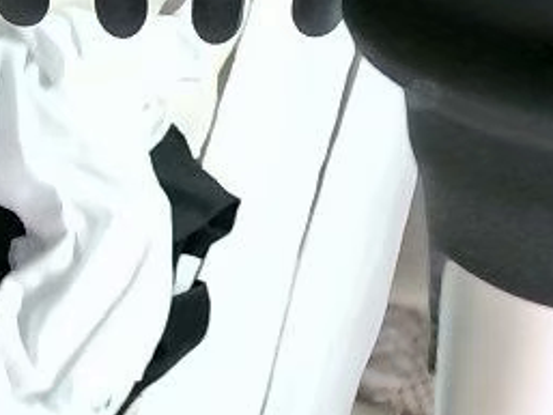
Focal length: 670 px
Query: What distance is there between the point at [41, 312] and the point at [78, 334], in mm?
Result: 27 mm
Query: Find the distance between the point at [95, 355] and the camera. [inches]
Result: 16.9 in
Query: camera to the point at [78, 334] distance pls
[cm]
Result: 42.0 cm
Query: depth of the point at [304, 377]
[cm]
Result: 112.5 cm
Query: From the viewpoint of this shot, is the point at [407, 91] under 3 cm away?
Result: nope
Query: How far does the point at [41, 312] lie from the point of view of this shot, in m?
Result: 0.409 m
